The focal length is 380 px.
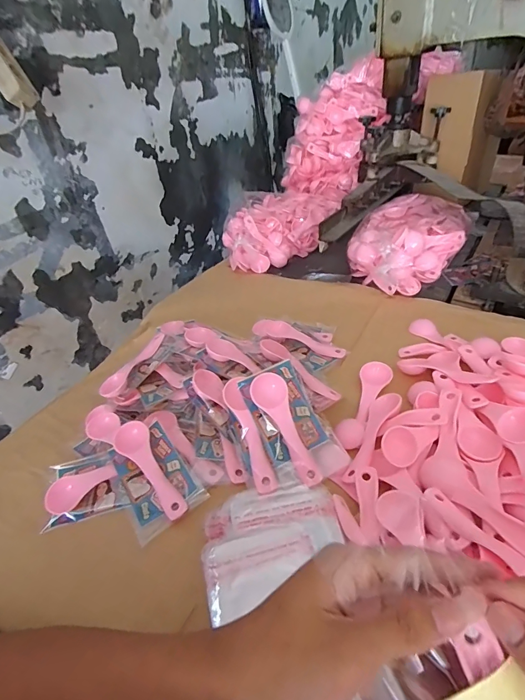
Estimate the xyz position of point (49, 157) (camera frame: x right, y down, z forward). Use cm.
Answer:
(-48.0, -43.4, 85.6)

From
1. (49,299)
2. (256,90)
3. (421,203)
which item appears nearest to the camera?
(421,203)

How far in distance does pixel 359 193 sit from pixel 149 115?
2.228ft

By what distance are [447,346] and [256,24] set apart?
132.3 cm

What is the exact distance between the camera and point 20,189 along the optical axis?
82.5 cm

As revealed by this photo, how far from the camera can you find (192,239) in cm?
129.2

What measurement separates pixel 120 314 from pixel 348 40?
161.0 cm

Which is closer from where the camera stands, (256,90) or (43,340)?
(43,340)

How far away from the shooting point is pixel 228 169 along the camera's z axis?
1.323 metres

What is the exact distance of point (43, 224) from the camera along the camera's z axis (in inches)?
34.96

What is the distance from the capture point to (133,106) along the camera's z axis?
0.983 metres

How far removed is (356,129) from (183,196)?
1.870 ft

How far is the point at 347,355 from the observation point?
489 millimetres

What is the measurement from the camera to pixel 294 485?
35.1 centimetres

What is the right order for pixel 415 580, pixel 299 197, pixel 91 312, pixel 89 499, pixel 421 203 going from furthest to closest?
pixel 91 312 > pixel 299 197 > pixel 421 203 > pixel 89 499 > pixel 415 580

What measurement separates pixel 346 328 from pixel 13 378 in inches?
32.67

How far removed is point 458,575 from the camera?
0.191m

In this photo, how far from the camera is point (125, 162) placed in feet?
3.325

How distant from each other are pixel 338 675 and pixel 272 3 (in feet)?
5.341

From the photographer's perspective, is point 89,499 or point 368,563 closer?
point 368,563

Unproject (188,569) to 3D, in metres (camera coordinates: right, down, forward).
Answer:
(-0.060, 0.180, 0.309)

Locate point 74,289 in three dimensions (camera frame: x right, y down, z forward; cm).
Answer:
(-49.2, -15.8, 99.3)

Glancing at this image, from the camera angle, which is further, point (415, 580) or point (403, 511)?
point (403, 511)
